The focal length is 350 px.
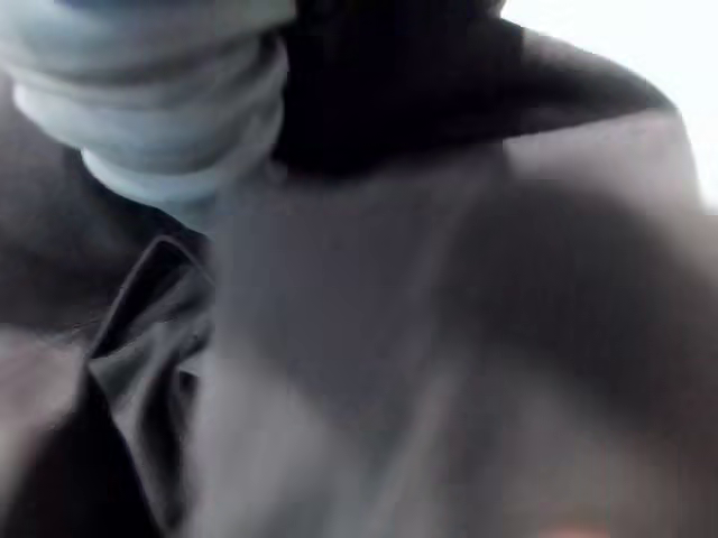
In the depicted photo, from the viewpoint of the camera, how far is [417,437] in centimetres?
8.4

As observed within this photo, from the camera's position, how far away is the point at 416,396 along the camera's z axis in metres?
0.096

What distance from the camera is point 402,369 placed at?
0.100 meters

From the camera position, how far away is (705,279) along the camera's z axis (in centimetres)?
8.6

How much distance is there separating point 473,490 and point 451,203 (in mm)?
74

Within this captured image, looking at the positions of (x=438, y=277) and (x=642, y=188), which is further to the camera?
(x=438, y=277)

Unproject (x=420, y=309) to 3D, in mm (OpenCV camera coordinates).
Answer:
(22, 7, 100)

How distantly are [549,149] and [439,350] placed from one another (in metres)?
0.058

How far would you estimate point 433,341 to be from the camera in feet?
0.338

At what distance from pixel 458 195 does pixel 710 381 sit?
81 mm

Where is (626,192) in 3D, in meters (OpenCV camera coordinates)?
(0.058, -0.019, 0.071)

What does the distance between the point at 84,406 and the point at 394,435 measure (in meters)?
0.070

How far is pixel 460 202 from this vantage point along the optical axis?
103 millimetres

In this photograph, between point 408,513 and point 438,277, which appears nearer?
point 408,513

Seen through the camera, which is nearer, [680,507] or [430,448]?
[430,448]

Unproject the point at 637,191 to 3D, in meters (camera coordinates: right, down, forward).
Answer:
(0.057, -0.018, 0.067)

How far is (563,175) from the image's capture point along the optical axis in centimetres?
6.8

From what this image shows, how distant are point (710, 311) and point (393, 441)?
0.273 feet

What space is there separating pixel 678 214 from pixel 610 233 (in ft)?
0.058

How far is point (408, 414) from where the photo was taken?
0.092 metres

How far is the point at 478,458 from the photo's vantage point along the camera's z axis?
7.1 centimetres
